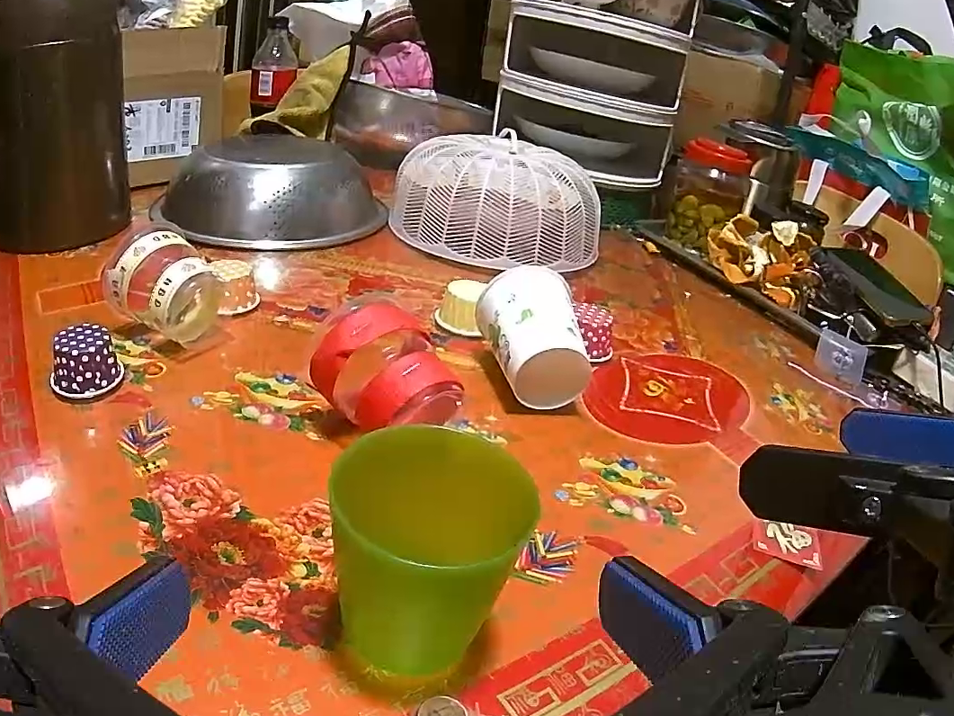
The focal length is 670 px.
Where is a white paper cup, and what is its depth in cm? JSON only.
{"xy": [533, 335], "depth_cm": 39.6}
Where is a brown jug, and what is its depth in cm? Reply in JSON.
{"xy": [52, 115], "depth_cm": 49.9}
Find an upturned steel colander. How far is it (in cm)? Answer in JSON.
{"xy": [268, 192], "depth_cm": 59.2}
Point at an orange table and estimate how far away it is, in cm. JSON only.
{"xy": [52, 475], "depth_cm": 32.2}
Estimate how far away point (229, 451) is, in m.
0.36
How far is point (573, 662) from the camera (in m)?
0.27
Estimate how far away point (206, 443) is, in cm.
36.0
